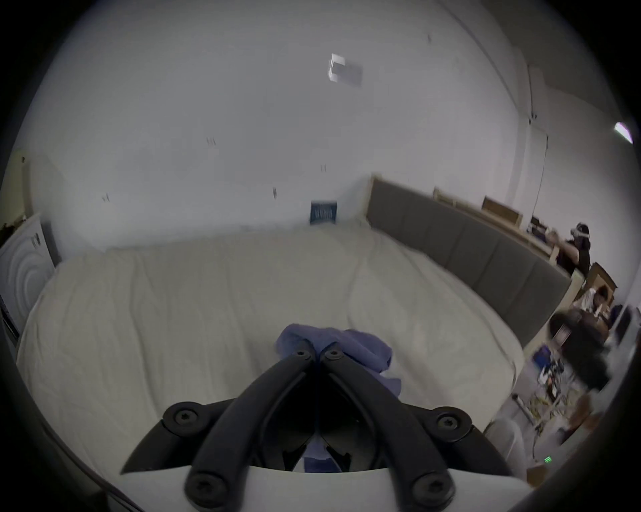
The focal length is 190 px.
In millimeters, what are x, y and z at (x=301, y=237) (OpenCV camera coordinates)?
(-92, -94, 907)

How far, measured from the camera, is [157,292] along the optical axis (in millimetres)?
444

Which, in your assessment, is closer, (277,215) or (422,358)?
(422,358)

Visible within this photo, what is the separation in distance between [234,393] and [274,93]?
115.6 cm

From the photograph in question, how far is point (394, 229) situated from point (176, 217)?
3.806ft

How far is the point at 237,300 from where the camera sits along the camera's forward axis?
1.626 feet

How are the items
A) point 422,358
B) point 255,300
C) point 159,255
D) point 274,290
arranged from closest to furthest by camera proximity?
point 422,358 < point 255,300 < point 274,290 < point 159,255

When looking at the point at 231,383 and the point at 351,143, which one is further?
the point at 351,143

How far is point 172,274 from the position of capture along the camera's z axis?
1.748ft

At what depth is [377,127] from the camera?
1009mm

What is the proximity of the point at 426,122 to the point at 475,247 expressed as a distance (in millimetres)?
1204

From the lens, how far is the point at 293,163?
0.942m

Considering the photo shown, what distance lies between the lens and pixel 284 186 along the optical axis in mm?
988

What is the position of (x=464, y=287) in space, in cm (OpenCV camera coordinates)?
(55.8, 12.0, 59.7)

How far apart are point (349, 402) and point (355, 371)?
0.015m

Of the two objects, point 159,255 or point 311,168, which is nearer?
point 159,255

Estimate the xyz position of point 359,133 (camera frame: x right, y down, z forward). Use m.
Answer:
(0.234, -0.759, 0.990)

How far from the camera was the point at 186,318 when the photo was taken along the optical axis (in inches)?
15.64

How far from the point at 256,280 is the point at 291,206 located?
60.8 centimetres

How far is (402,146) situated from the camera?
1.157 metres

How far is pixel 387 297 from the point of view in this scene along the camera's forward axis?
57.4 centimetres

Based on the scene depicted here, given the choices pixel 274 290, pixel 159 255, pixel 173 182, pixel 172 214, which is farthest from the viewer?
pixel 172 214

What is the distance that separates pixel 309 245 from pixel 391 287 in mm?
397
